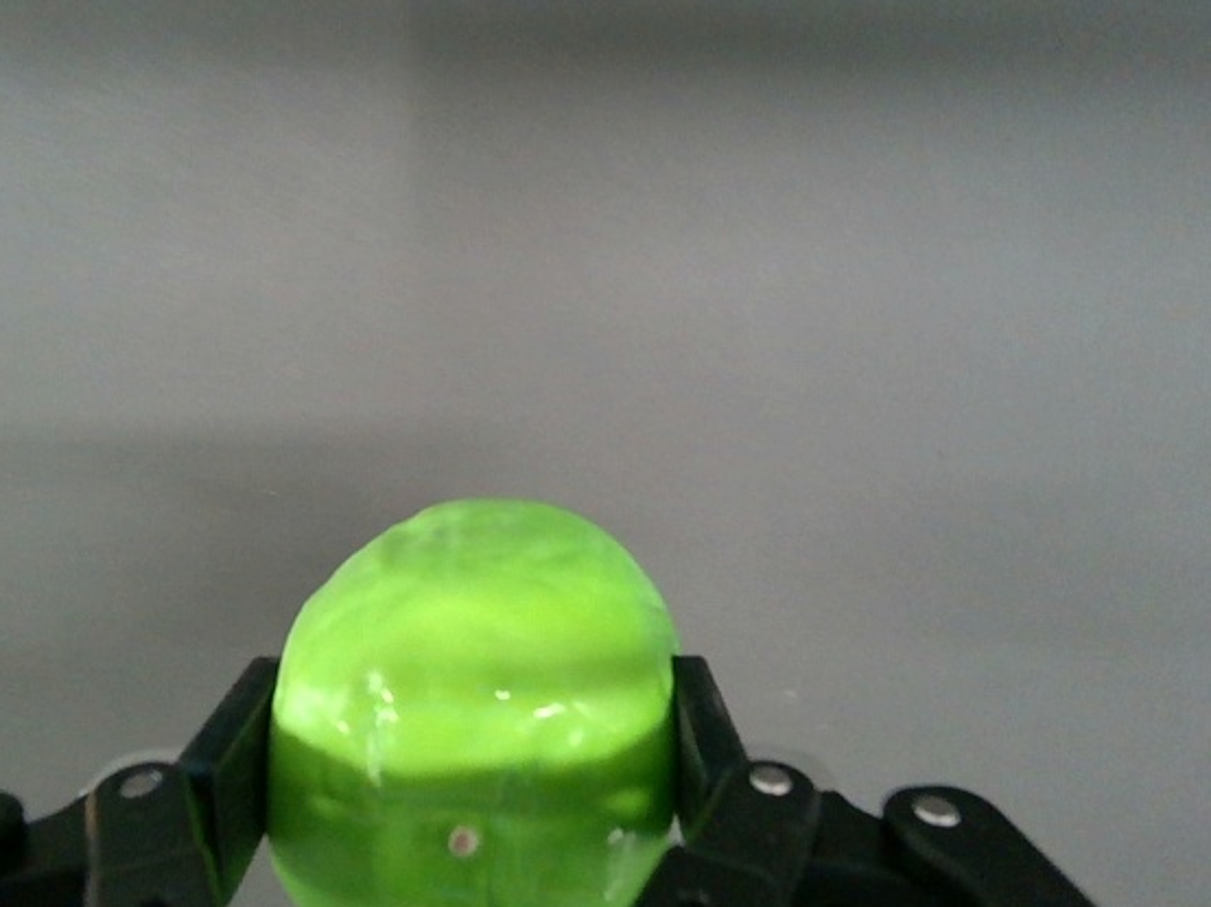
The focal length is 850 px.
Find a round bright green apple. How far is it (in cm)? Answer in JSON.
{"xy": [471, 746], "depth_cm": 11.3}
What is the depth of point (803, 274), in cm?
41.3
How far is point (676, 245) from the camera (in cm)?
41.3
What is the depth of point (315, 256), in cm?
41.9
